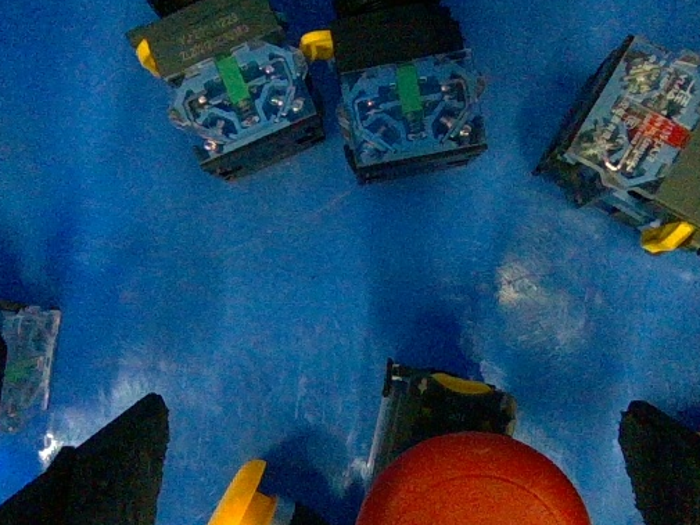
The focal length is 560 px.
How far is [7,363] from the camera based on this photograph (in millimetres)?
143

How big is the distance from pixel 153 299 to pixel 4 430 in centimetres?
5.3

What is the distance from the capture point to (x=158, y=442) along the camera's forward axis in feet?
0.303

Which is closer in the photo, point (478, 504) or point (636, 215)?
point (478, 504)

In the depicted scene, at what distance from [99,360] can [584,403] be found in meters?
0.144

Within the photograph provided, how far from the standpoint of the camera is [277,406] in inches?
6.33

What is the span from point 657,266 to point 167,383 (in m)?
0.147

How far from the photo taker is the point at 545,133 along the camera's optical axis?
16.3 centimetres

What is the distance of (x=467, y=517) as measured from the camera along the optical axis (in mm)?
84

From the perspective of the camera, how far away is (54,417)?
6.40 inches

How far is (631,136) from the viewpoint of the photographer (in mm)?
133

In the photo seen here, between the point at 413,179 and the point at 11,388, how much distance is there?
0.414 feet

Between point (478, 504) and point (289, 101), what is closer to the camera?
point (478, 504)

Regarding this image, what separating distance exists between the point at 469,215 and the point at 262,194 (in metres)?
0.061

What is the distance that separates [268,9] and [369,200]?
0.189ft

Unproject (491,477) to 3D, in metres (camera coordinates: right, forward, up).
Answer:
(0.022, 0.085, -0.034)

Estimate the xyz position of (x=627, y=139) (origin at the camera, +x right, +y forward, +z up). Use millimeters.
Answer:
(66, 134, 29)

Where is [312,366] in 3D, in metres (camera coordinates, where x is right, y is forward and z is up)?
(-0.011, 0.161, -0.031)

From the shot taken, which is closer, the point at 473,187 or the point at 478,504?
the point at 478,504

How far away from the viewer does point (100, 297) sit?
6.46 inches

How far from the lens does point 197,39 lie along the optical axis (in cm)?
13.5
